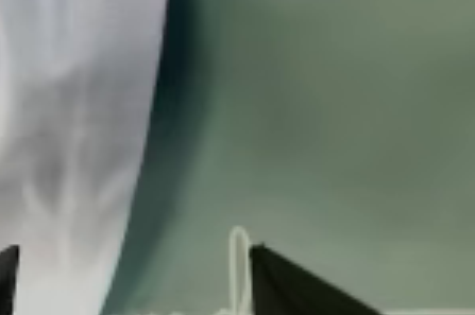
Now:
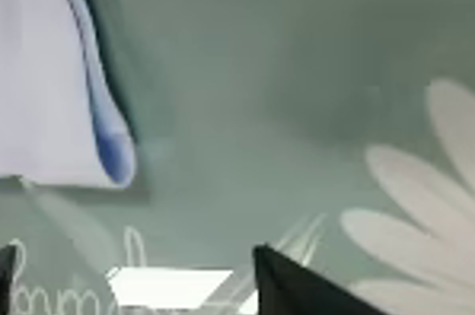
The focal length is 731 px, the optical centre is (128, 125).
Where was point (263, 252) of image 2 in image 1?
on the gripper
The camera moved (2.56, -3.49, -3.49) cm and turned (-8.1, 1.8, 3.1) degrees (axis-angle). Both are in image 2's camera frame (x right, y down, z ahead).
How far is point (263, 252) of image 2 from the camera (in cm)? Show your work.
In image 1: it moves with the camera, so can't triangulate
Depth by eye ≈ 18.9 cm
